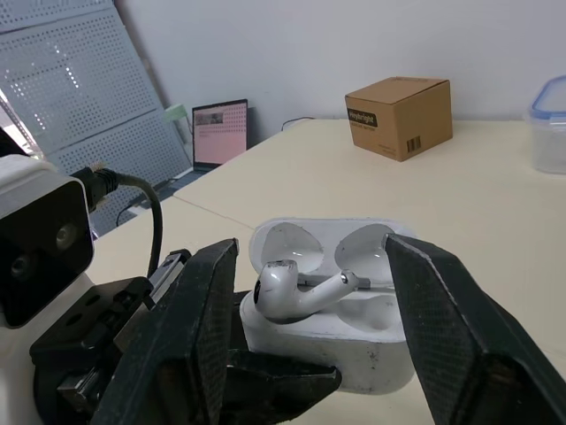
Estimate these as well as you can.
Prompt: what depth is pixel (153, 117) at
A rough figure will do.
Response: I'd estimate 132 cm.

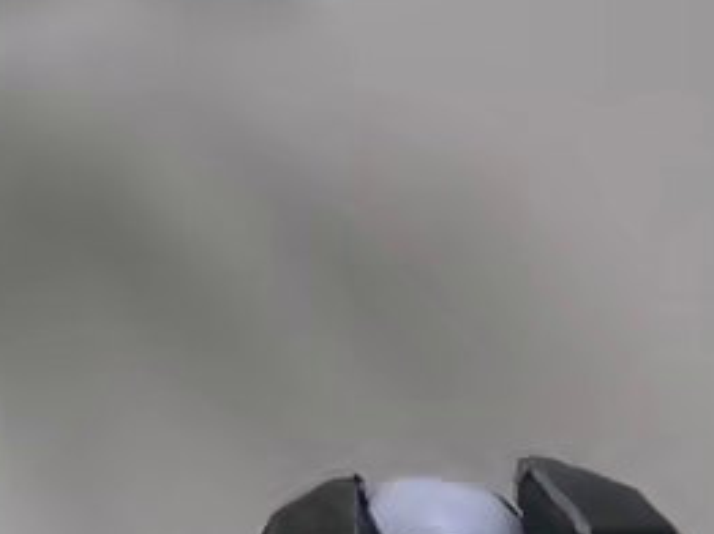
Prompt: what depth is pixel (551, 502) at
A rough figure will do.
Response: I'd estimate 9 cm.

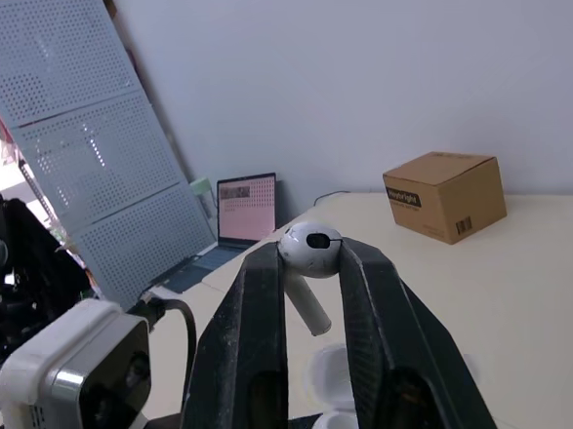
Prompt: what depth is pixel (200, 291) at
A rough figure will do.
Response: I'd estimate 69 cm.

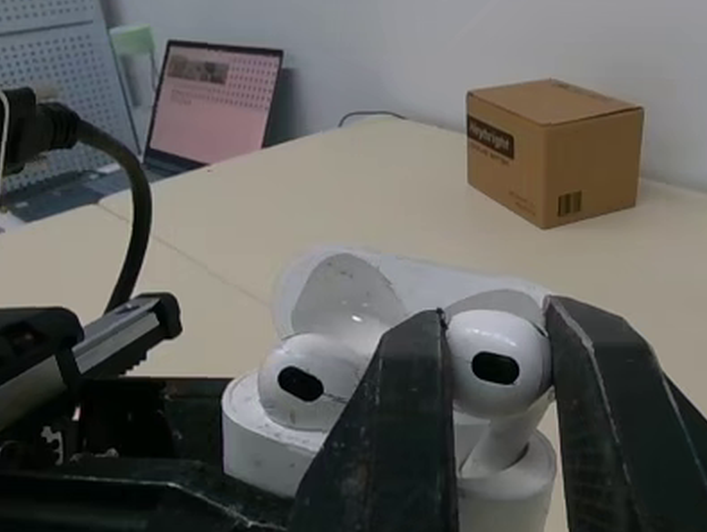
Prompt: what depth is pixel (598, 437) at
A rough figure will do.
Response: I'd estimate 7 cm.

